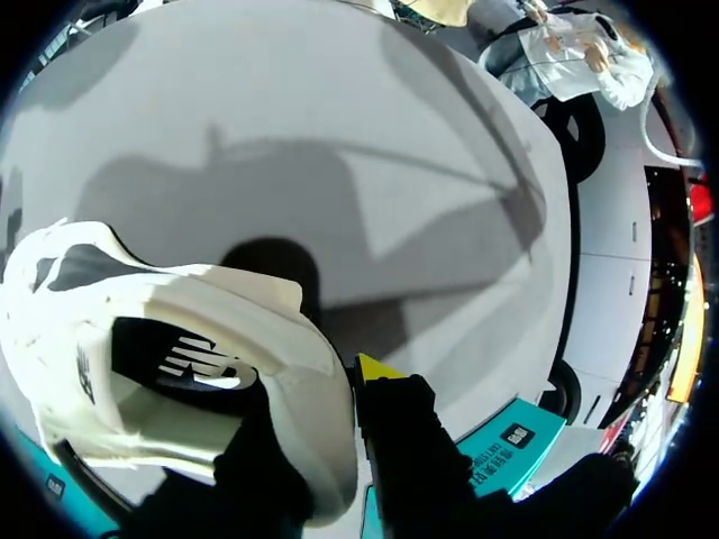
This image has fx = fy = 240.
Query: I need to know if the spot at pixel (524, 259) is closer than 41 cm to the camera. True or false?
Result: True.
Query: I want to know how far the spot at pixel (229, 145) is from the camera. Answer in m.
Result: 0.135 m.
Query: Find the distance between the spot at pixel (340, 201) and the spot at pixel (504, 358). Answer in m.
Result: 0.341 m.
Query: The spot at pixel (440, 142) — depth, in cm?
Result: 20.8 cm.
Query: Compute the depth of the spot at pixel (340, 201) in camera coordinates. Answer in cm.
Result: 17.2 cm.
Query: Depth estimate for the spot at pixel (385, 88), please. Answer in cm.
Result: 17.8 cm.
